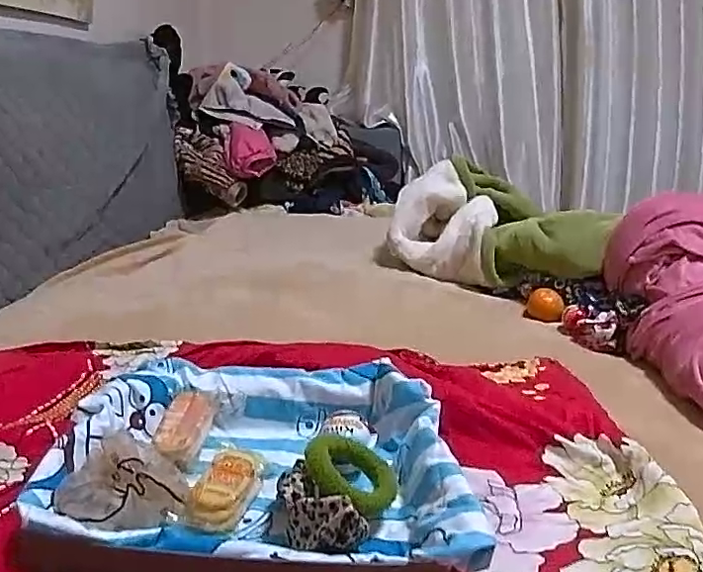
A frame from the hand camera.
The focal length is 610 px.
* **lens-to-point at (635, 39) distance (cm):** 242.1
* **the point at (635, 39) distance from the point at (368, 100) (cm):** 128.0
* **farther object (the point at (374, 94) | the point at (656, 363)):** point at (374, 94)
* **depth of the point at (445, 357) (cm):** 78.3
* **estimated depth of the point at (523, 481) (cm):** 49.3
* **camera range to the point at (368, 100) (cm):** 265.0
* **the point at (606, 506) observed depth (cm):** 45.6
